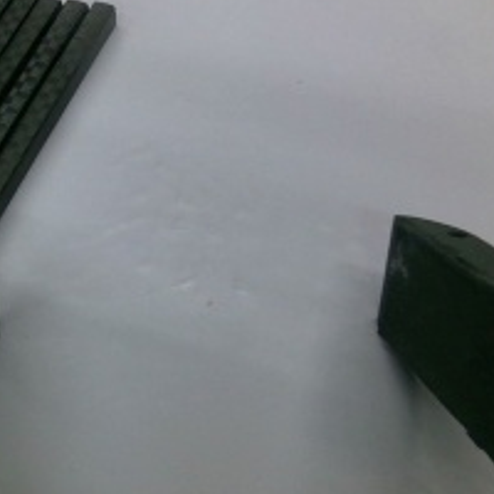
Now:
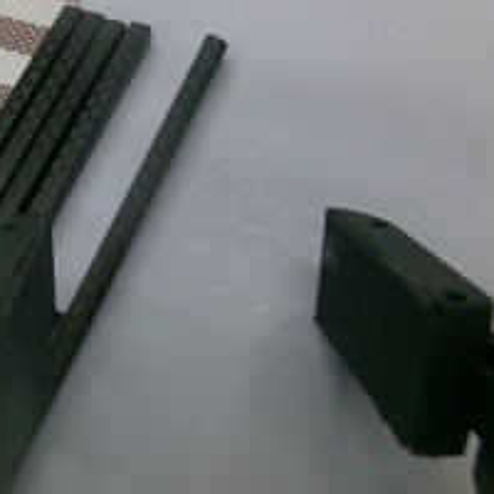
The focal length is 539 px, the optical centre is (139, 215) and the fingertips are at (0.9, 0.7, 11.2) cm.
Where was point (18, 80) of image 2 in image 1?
out of view
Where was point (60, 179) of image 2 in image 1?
out of view
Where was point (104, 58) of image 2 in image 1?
[38, 34]
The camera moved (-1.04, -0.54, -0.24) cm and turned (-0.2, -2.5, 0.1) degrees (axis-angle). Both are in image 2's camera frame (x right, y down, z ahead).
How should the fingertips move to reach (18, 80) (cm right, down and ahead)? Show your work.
Match in image 1: out of view, so can't triangulate
Depth by eye ≈ 13.4 cm
Right of the camera = (x − centre x) × depth ÷ focal length = (18 − 139) × 13.4 ÷ 539 = -3.0 cm
Down from the camera = (y − centre y) × depth ÷ focal length = (80 − 215) × 13.4 ÷ 539 = -3.4 cm
Offset = (right, down, depth) − fingertips = (-3.0, -3.4, 13.4) − (0.9, 0.7, 11.2) = (-3.9, -4.1, 2.2) cm
If I closed now, would that point be between the fingertips? no
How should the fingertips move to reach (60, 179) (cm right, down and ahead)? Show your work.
Match in image 1: out of view, so can't triangulate
Depth by eye ≈ 12.0 cm
Right of the camera = (x − centre x) × depth ÷ focal length = (60 − 139) × 12.0 ÷ 539 = -1.8 cm
Down from the camera = (y − centre y) × depth ÷ focal length = (179 − 215) × 12.0 ÷ 539 = -0.8 cm
Offset = (right, down, depth) − fingertips = (-1.8, -0.8, 12.0) − (0.9, 0.7, 11.2) = (-2.7, -1.5, 0.8) cm
If I closed now, would that point be between the fingertips? maybe
